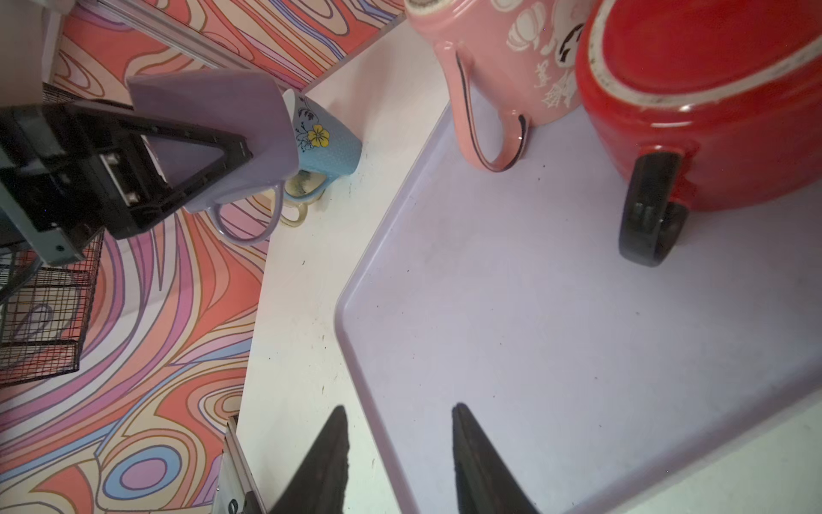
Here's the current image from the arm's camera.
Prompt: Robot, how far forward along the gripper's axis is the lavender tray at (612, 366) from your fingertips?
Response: 6 cm

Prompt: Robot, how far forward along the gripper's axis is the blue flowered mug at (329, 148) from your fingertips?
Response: 32 cm

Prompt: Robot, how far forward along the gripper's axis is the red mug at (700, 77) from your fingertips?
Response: 4 cm

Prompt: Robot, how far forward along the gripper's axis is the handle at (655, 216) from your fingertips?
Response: 4 cm

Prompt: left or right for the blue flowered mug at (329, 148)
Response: Left

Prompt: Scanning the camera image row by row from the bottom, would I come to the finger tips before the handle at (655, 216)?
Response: Yes

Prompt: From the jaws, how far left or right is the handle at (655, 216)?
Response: 10 cm right

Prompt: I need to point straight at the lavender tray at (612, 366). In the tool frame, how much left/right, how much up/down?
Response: 13 cm right, then 4 cm down

